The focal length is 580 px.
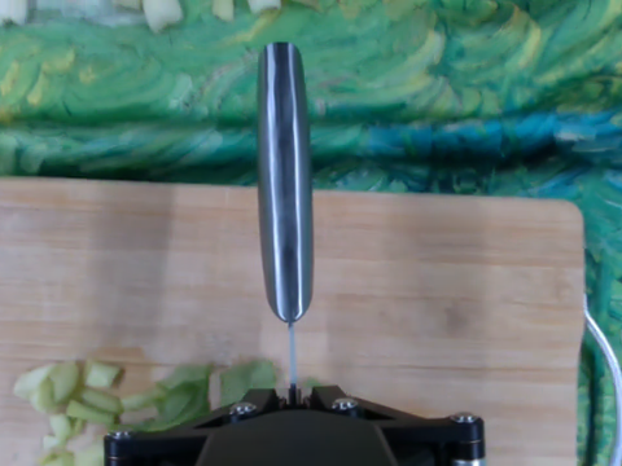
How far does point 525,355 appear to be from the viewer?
1.058 feet

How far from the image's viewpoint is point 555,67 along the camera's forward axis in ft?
1.187

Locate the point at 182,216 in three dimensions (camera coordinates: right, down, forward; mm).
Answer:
(-72, -9, 325)

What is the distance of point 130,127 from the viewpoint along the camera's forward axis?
33.7 cm

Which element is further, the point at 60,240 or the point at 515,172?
the point at 515,172

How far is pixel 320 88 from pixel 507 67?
115 mm

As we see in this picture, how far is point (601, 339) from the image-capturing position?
33.0cm

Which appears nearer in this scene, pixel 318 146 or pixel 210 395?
pixel 210 395

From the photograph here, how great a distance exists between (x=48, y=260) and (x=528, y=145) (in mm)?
279

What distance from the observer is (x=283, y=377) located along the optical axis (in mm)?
314

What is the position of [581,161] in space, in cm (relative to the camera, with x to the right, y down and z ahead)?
(15.8, -4.2, 34.8)

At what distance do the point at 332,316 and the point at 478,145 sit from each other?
0.425ft

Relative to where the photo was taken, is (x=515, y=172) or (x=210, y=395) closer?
(x=210, y=395)

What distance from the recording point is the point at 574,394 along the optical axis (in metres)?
0.321

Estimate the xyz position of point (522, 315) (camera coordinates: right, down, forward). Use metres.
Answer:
(0.117, 0.045, 0.325)

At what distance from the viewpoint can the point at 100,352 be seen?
31.2 centimetres

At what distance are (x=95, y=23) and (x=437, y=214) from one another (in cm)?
23.5

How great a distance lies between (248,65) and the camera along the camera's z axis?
35.7 centimetres

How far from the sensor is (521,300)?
12.85 inches

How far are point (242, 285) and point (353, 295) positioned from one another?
6.1cm

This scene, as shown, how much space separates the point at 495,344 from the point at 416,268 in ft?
0.195
